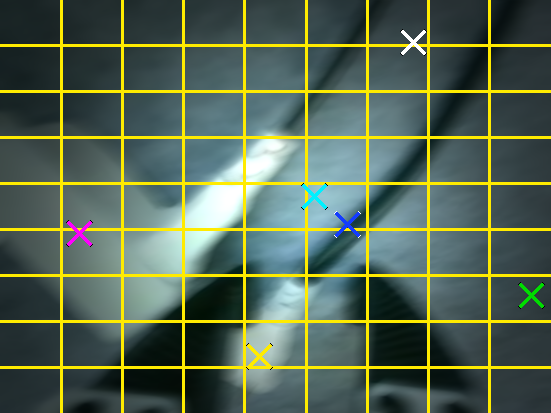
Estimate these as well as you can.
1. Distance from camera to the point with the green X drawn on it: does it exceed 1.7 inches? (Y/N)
Y
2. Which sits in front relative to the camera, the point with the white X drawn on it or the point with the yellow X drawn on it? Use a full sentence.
From the camera's viewpoint, the closer of the point with the white X drawn on it and the point with the yellow X drawn on it is the point with the white X drawn on it.
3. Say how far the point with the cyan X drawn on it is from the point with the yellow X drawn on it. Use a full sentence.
Measured in 3D, the distance from the point with the cyan X drawn on it to the point with the yellow X drawn on it is 2.0 inches.
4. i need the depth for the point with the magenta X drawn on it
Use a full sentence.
The depth of the point with the magenta X drawn on it is 3.1 inches.
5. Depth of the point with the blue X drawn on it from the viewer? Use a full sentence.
The point with the blue X drawn on it sits 3.8 inches from the camera.
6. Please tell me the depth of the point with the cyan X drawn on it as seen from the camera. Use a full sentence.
Measured from the camera, the point with the cyan X drawn on it is 3.7 inches away.
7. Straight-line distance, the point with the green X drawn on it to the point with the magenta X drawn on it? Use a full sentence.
Straight-line distance, the point with the green X drawn on it to the point with the magenta X drawn on it: 4.6 inches.
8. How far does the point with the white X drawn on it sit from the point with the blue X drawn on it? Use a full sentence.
The direct distance between the point with the blue X drawn on it and the point with the white X drawn on it works out to 1.7 inches.
